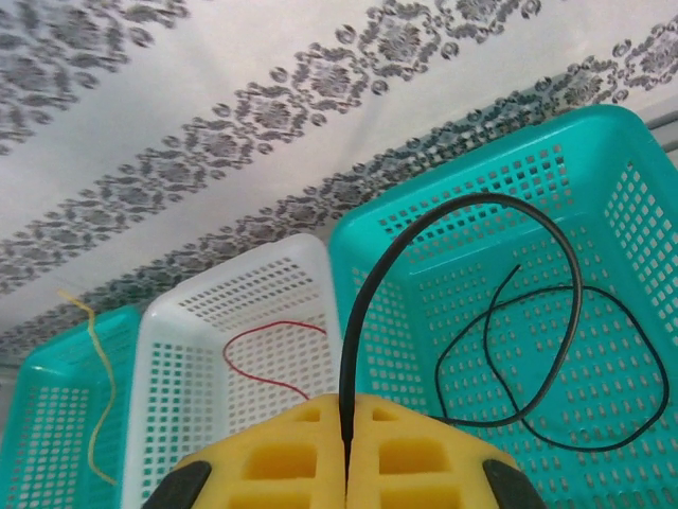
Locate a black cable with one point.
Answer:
(466, 202)

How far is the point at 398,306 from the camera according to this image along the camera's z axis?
423 mm

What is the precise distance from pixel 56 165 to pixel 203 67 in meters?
0.182

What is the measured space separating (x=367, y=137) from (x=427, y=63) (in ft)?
0.283

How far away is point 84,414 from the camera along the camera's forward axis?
633 millimetres

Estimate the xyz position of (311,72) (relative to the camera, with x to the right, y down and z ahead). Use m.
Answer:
(-0.021, -0.144, 0.320)

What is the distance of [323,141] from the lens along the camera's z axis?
0.386 meters

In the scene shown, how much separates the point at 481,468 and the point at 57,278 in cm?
62.7

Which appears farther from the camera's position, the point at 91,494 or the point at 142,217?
the point at 91,494

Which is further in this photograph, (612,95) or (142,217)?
(142,217)

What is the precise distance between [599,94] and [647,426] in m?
0.277

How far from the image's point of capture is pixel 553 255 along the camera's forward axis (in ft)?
1.264

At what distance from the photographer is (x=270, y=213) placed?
1.562ft

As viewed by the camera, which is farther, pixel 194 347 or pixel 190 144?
pixel 194 347

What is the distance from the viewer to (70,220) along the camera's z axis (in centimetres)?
44.6

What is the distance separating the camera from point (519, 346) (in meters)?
0.373

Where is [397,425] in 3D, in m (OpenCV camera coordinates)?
(0.011, 0.030, 0.075)

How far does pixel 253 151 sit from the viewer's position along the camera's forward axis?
1.269 ft
